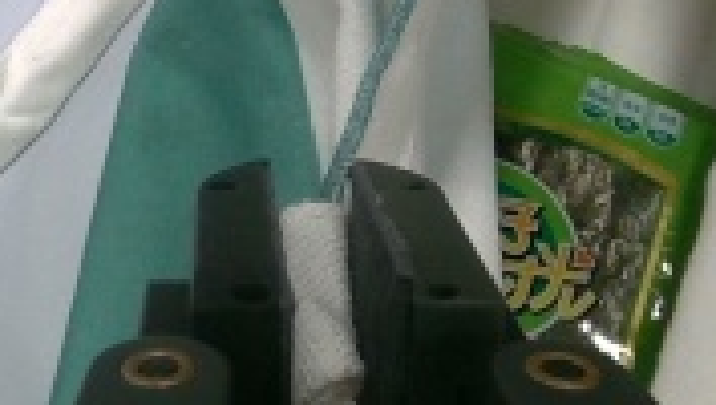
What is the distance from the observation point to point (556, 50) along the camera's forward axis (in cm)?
25.8

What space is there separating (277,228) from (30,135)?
0.514 feet

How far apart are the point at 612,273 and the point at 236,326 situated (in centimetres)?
16.7

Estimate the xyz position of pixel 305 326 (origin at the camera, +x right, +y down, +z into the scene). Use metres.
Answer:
(-0.006, 0.014, 0.100)

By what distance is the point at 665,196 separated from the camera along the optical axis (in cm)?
24.1

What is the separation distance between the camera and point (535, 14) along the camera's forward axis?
0.284m

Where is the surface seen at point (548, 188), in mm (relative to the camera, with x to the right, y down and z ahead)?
(49, -3, 238)

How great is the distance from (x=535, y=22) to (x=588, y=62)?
34mm

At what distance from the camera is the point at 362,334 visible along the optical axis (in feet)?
0.327

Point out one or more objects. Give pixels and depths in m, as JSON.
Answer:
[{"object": "green snack packet", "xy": [584, 208], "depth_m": 0.238}]

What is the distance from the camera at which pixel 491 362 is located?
0.256 feet

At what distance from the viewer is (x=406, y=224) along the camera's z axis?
9.9cm

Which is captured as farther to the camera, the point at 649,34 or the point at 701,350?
the point at 649,34

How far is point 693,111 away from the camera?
251 millimetres

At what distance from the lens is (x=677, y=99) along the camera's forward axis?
25.2 centimetres

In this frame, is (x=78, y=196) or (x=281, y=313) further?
(x=78, y=196)

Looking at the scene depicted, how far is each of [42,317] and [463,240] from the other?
0.155m

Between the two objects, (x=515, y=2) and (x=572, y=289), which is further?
(x=515, y=2)
